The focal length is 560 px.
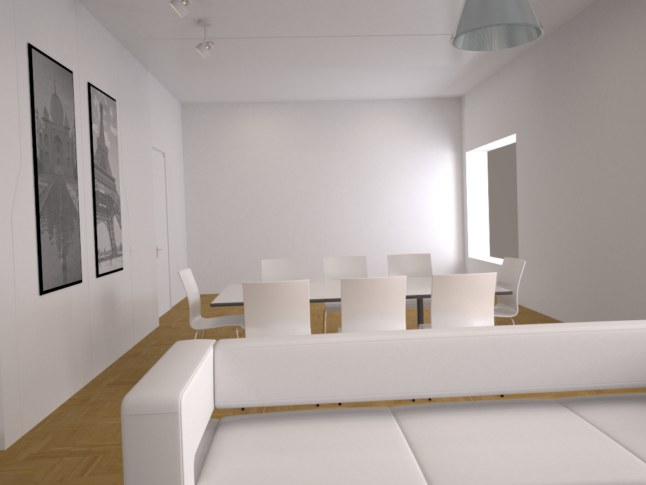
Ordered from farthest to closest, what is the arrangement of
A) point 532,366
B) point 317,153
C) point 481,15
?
point 317,153 > point 481,15 > point 532,366

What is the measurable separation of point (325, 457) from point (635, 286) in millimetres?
4435

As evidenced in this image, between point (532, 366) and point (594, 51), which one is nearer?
point (532, 366)

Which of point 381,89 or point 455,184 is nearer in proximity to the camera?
point 381,89

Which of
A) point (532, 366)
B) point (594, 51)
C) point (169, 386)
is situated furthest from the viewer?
point (594, 51)

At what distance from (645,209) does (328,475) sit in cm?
448

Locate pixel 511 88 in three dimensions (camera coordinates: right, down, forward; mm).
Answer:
(2717, -2050, 8044)

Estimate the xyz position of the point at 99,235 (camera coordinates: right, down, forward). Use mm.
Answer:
(-2073, 47, 5200)

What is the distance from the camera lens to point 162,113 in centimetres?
871

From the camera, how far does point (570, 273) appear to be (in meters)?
6.52

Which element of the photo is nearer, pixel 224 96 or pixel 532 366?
pixel 532 366

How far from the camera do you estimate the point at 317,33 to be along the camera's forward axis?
5.97 m

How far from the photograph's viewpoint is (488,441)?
205 centimetres

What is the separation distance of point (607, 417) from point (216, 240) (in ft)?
28.4

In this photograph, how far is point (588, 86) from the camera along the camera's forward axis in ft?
19.6

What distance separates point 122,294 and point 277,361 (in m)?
4.02

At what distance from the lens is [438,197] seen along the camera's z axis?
10.5 metres

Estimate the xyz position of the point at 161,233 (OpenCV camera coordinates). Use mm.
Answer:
(-2393, 38, 8303)

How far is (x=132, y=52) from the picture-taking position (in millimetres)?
6420

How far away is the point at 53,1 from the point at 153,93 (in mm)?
3835

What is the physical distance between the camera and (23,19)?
388cm

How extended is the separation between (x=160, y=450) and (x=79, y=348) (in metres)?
3.39

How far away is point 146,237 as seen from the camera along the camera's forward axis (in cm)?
688
